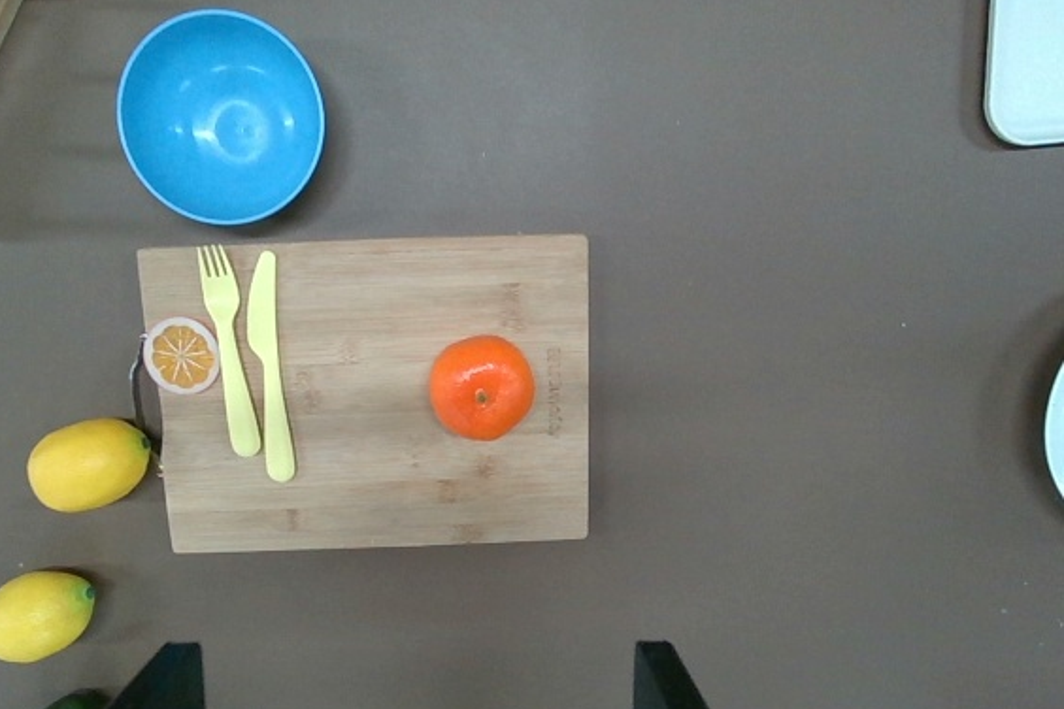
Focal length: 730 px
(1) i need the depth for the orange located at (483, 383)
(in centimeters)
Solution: 49.6 centimeters.
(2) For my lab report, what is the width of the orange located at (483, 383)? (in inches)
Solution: 2.8 inches.
